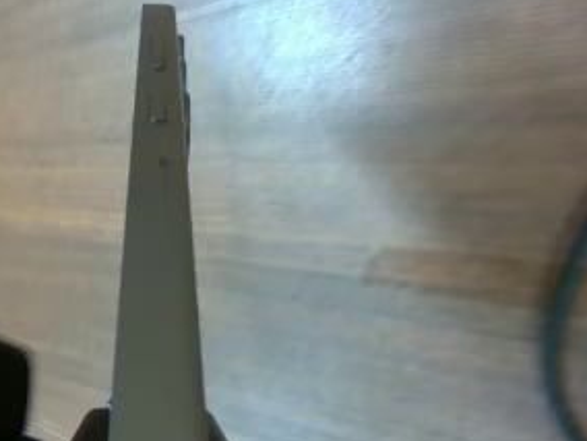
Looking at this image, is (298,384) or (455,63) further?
(298,384)

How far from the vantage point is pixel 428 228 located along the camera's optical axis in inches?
9.26

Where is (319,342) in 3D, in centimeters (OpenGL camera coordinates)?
(0.8, -4.7, -26.7)

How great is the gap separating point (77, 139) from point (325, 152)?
0.481 ft

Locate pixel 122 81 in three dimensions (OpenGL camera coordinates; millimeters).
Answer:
(-80, 65, -306)

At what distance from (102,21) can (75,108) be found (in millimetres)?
48

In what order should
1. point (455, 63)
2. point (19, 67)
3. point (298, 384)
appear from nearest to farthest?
point (455, 63) → point (298, 384) → point (19, 67)

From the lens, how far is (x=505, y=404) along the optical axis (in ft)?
0.757

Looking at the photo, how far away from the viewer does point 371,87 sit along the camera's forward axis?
23.8 centimetres

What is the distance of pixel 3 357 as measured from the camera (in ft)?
0.306

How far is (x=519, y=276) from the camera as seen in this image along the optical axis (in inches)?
8.74

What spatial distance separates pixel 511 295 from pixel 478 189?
0.110ft

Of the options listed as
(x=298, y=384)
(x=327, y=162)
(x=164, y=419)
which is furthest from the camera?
(x=298, y=384)

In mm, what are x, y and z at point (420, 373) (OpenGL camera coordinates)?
(42, -52, -245)

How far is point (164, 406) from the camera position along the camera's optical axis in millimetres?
69

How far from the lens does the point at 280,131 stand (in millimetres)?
261

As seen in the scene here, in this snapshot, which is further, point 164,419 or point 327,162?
point 327,162

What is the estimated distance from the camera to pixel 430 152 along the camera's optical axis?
0.756 feet

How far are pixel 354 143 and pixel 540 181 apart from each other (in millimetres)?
61

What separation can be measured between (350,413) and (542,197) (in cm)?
10.6

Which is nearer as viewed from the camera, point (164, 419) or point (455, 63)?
point (164, 419)

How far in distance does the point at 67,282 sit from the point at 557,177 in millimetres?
248

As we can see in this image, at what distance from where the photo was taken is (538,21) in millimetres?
207
